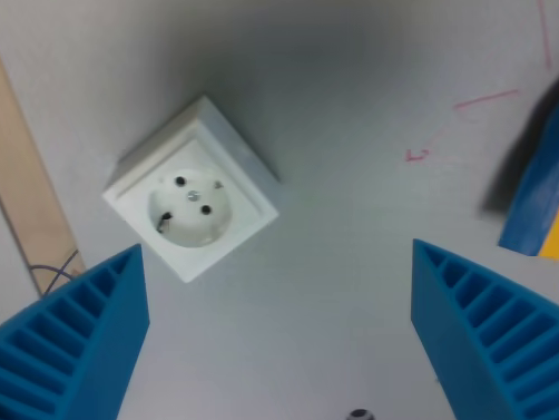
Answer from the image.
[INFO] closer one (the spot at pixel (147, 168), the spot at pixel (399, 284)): The spot at pixel (147, 168)
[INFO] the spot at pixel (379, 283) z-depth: 395 mm
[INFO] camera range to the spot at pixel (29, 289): 395 mm
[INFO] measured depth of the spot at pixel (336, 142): 362 mm
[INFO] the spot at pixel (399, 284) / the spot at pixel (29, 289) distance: 217 mm
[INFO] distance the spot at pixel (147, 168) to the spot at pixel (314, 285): 131 mm
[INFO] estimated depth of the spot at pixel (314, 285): 395 mm
